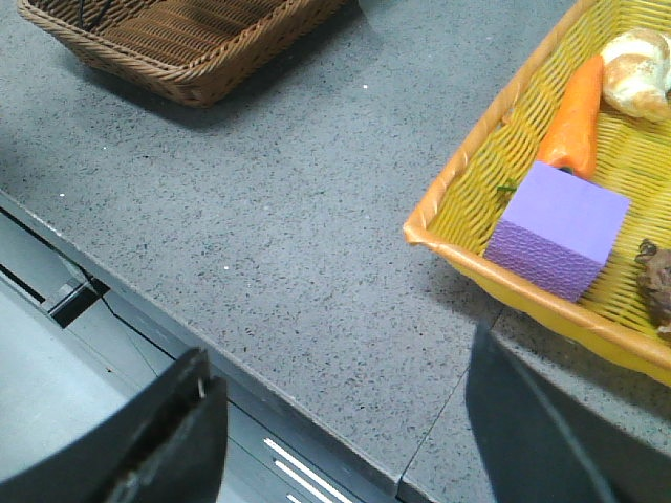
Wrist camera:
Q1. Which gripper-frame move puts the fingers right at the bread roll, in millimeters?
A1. To land the fingertips on the bread roll, translate the gripper 237mm to the right, 50mm up and 339mm forward.

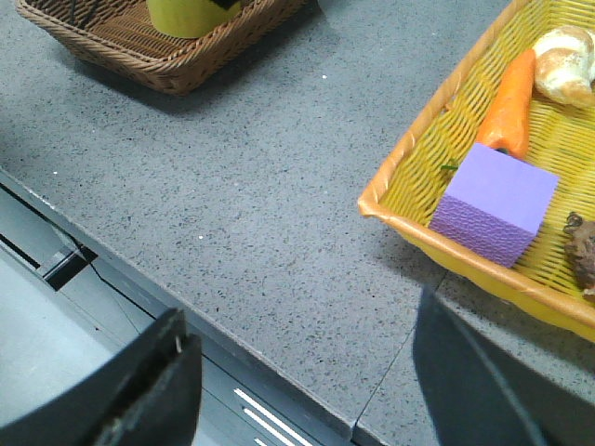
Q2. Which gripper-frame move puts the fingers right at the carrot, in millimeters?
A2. To land the fingertips on the carrot, translate the gripper 168mm to the right, 4mm up and 283mm forward.

